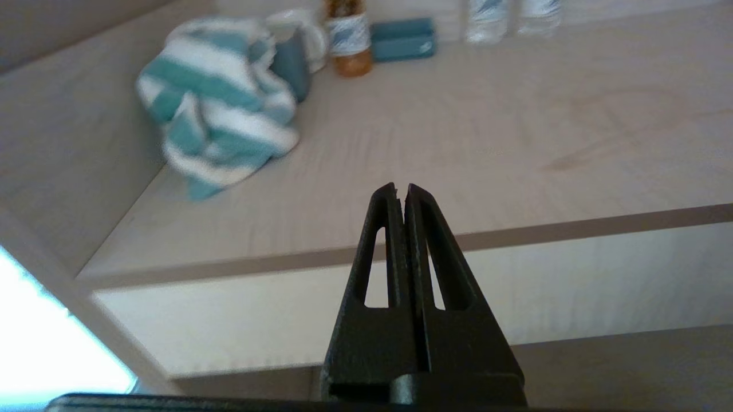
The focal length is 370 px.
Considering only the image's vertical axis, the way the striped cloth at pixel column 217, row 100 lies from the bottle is down.
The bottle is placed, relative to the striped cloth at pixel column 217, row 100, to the right in this shot.
